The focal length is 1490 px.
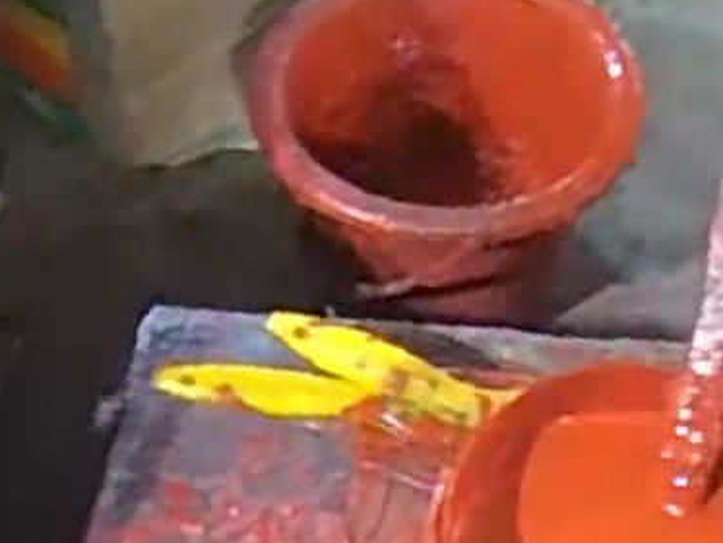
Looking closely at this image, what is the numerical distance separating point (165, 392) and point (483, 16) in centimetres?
35.6

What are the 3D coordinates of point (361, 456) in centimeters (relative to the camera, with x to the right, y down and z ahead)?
(0.0, 8.1, 64.9)

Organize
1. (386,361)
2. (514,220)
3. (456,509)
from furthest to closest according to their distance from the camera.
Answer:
(514,220) > (386,361) > (456,509)

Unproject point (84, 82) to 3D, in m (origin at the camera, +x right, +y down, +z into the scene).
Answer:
(-0.179, -0.122, 0.983)

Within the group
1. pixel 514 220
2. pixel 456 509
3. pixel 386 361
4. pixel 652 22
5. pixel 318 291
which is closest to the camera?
pixel 456 509

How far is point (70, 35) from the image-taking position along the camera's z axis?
963 mm

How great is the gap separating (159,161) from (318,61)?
17.3 centimetres

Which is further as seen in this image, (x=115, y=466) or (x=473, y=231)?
(x=473, y=231)

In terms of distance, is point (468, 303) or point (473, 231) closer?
point (473, 231)

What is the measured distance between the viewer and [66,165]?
3.391 feet

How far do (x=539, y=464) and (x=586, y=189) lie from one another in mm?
301

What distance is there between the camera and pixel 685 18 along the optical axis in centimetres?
110.7

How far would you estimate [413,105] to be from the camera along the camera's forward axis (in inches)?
36.97

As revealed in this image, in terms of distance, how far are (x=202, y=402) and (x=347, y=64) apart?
312mm

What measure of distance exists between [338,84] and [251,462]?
32.7 cm

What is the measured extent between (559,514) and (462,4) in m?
0.470

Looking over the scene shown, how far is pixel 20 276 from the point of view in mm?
889

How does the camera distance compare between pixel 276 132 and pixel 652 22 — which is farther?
pixel 652 22

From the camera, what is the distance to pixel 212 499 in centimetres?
63.9

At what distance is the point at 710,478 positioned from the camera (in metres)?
0.506

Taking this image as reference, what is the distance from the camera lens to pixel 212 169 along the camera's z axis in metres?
1.059

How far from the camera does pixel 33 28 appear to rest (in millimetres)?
993

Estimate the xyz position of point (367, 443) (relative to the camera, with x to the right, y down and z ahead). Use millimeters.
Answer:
(3, 75, 653)
